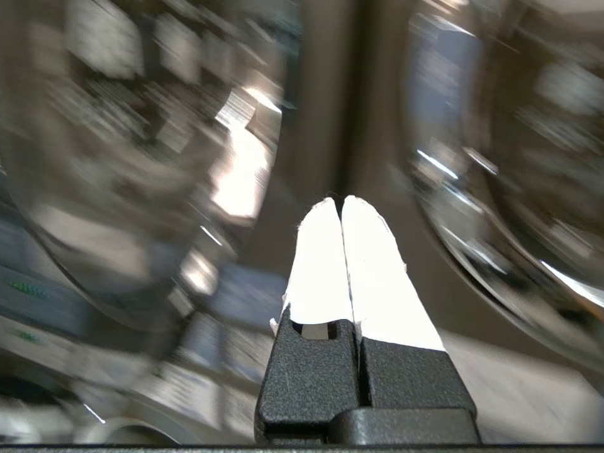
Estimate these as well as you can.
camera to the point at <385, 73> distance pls 48.0 centimetres
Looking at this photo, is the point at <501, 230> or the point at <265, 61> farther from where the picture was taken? the point at <265, 61>
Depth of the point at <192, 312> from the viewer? 74.9 centimetres
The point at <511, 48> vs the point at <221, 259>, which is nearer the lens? the point at <511, 48>
